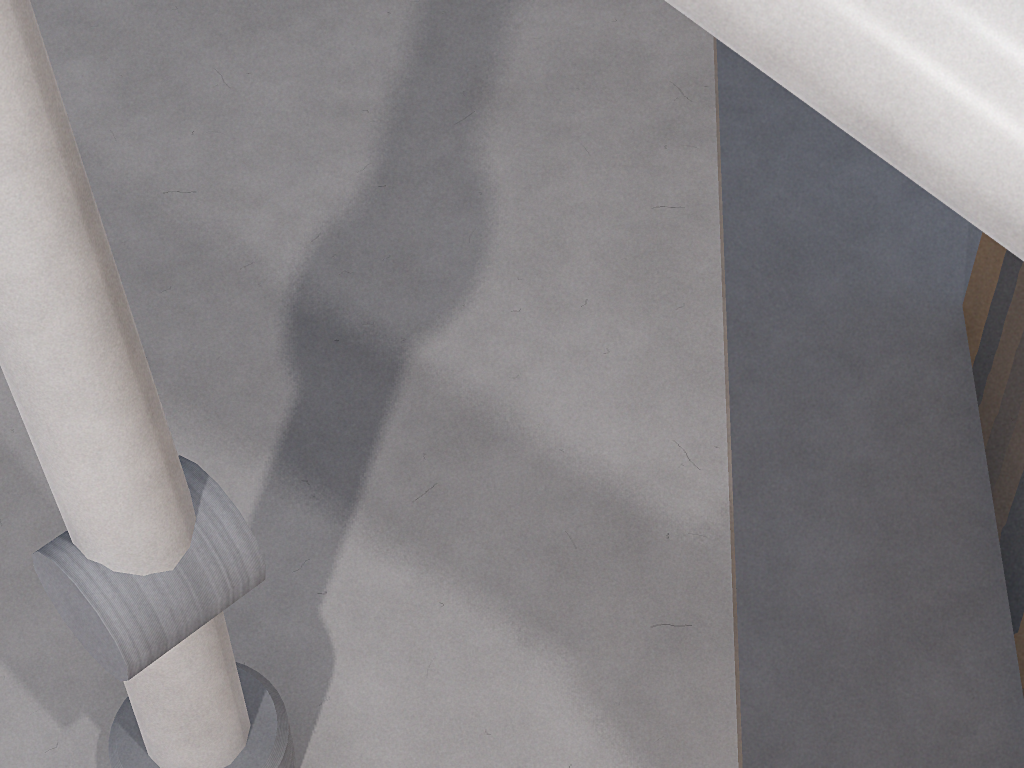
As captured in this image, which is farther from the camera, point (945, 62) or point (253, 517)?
point (253, 517)

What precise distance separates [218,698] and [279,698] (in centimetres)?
5.9

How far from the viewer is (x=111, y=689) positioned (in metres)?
0.741

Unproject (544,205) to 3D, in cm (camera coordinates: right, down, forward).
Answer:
(1.7, -9.5, 93.1)

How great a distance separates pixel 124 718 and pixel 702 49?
0.529 m

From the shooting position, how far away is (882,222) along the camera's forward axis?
6.242 feet

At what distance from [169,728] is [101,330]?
7.83 inches

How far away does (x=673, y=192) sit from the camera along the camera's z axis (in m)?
0.937

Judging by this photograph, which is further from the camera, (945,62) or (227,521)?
(227,521)

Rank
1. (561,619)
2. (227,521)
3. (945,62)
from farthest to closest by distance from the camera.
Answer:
(561,619) → (227,521) → (945,62)

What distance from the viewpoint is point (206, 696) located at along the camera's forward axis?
0.638 m

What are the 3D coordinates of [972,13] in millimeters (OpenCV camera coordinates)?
(72, -58, 275)

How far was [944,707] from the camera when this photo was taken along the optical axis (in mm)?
1514

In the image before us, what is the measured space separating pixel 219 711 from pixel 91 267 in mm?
220

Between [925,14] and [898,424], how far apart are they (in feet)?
4.855

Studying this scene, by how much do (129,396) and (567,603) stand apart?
291 mm

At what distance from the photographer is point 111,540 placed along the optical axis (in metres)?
0.562

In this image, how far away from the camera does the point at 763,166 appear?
1.962 meters

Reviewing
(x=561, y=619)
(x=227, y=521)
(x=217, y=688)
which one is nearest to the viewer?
(x=227, y=521)

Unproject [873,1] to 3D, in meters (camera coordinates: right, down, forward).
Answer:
(0.057, -0.061, 0.277)

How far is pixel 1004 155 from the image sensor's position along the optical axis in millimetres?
279

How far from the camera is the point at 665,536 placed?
0.791 m

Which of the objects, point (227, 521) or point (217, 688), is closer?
point (227, 521)
